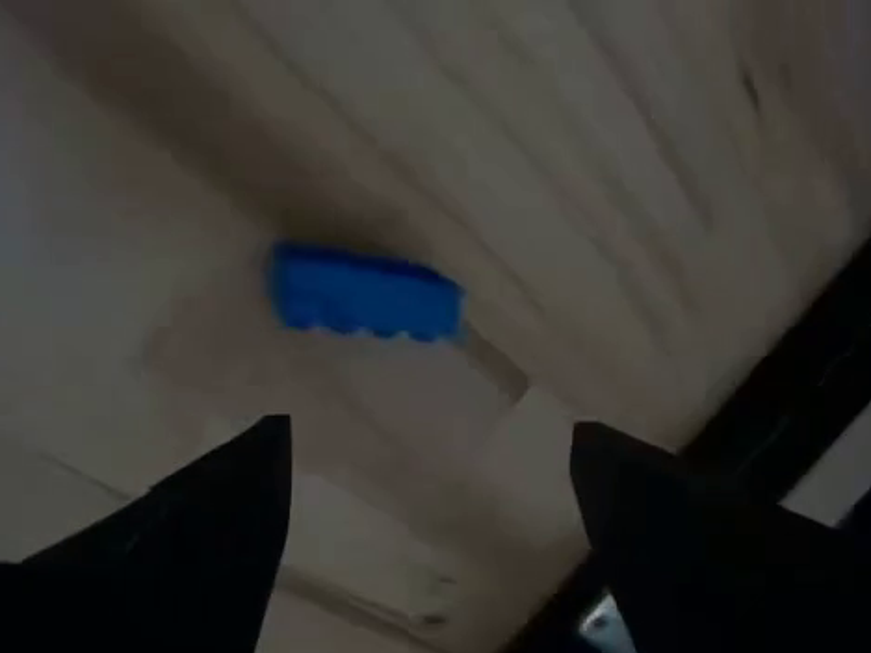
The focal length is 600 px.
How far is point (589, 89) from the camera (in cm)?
24.8
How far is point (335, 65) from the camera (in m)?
0.211
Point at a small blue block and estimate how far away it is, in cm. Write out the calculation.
Location: (344, 290)
Edge pixels: (272, 282), (458, 305)
Size in pixels = √((458 − 272)² + (305 − 282)²) = 187 px
Physical size ≈ 6.6 cm
Depth = focal length × physical size ÷ size in pixels = 600 × 6.6 ÷ 187 = 21.2 cm
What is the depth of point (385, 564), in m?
0.297
